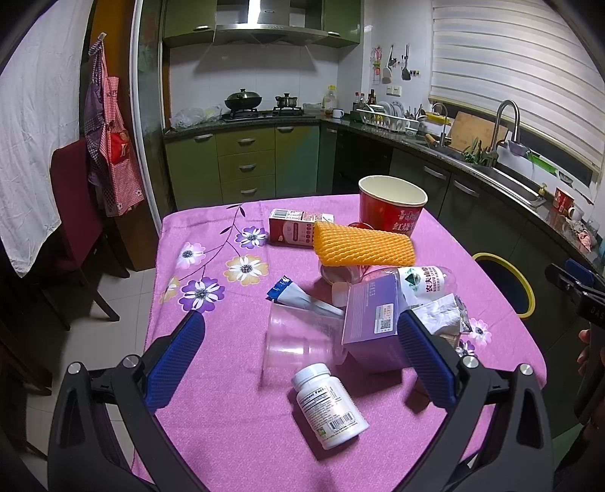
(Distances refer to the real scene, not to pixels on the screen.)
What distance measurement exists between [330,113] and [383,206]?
6.790 ft

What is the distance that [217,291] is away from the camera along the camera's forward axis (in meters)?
0.326

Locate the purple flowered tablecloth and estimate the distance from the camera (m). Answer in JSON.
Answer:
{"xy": [212, 416], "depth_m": 0.182}

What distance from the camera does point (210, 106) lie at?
68.94 inches

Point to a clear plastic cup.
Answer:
(299,337)

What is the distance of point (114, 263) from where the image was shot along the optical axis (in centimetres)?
119.7

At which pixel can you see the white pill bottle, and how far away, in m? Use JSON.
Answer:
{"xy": [330, 404], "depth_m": 0.166}

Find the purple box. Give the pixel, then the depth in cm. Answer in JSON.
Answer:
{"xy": [373, 318], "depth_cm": 20.2}

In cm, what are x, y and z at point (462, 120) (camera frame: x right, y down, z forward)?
(104.8, -83.0, 107.0)

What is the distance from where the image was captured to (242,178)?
181.1 centimetres

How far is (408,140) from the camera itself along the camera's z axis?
3.635ft

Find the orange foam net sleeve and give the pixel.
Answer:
(363, 248)

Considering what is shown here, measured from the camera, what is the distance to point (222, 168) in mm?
1699

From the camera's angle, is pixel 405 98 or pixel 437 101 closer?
pixel 437 101

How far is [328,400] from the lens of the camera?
16.9cm

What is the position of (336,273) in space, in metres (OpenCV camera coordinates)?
(0.048, 0.035, 0.314)

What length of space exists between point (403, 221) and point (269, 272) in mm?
240

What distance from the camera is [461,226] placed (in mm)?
833

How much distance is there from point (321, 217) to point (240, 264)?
0.160 m

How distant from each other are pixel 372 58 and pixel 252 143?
55.77 inches

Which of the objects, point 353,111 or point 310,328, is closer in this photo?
point 310,328
